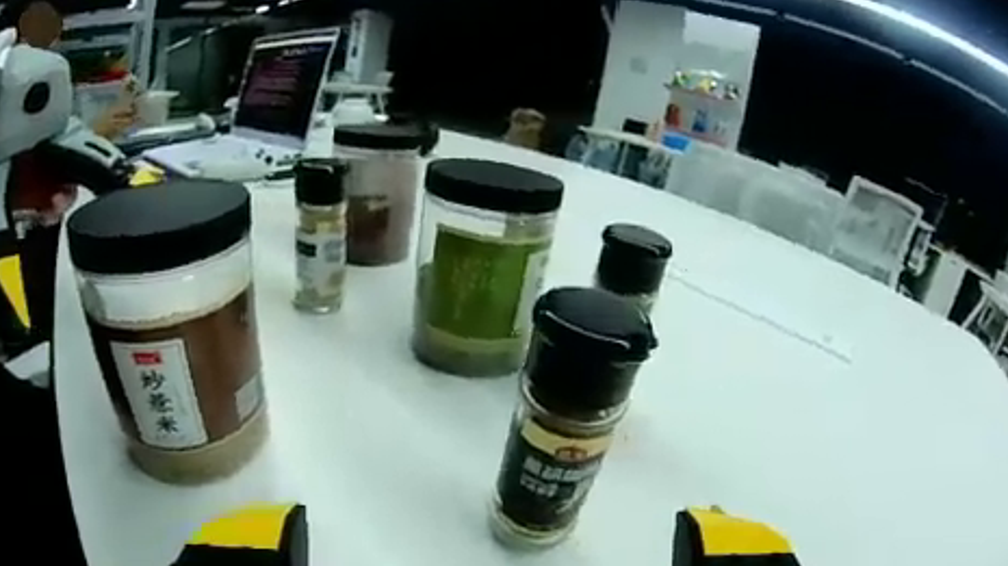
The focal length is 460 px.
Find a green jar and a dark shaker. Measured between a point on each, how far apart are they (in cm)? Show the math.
Green jar: pixel (490, 265), depth ≈ 25.0 cm
Dark shaker: pixel (573, 415), depth ≈ 14.2 cm
Offset in the image plane ≈ 6.1 cm
Depth offset = 25.0 − 14.2 = 10.8 cm
Straight-line distance = √(offset in the image plane² + depth offset²) = √(6.1² + 10.8²) = 12.4 cm
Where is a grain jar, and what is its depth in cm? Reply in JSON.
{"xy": [172, 324], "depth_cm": 13.4}
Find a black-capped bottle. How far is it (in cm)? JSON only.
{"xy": [631, 265], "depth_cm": 23.0}
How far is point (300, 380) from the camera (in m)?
0.251
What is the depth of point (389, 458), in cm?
21.2
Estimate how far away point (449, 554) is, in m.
0.168
